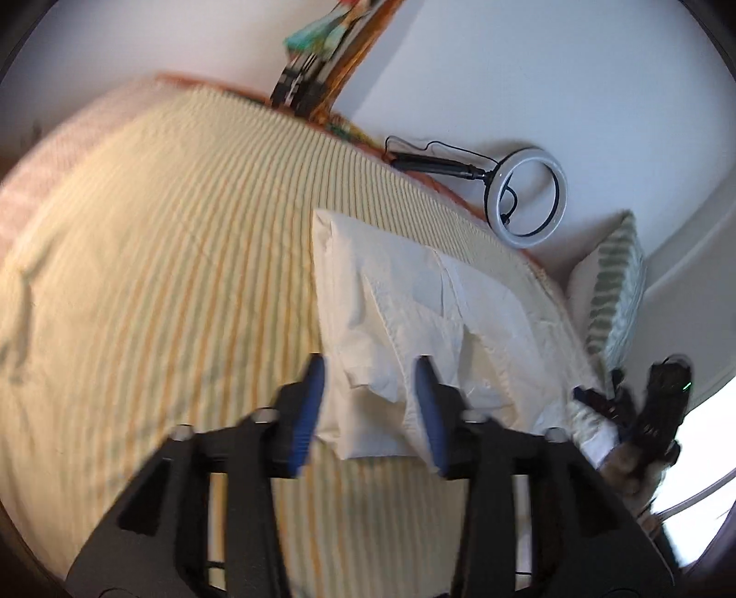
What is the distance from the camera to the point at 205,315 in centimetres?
15.1

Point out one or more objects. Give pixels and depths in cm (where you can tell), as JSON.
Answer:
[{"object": "folded tripod", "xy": [304, 88], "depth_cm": 36.4}, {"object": "ring light", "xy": [522, 242]}, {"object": "striped pillow", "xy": [617, 285]}, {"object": "white garment", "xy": [391, 295]}, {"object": "yellow striped cover", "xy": [161, 230], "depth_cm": 16.0}]

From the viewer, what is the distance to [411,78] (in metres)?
0.396

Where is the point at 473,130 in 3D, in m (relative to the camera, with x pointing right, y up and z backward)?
(0.213, 0.328, -0.483)

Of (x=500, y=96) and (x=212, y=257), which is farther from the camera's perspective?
(x=500, y=96)

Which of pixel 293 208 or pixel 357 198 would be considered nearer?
pixel 293 208

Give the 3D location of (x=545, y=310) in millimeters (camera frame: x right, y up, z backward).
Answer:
(381, -41, -526)

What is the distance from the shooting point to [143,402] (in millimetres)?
103

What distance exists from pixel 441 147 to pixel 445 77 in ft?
0.502

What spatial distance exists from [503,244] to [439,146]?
0.846 ft

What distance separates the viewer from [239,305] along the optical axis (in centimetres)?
16.9

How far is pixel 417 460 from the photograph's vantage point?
0.172 meters

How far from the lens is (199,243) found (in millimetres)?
175

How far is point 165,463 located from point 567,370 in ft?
1.962

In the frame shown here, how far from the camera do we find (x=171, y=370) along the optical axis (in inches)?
4.80

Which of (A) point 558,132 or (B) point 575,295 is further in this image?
(B) point 575,295

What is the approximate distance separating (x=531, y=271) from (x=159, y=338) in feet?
2.313

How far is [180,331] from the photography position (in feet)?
0.447
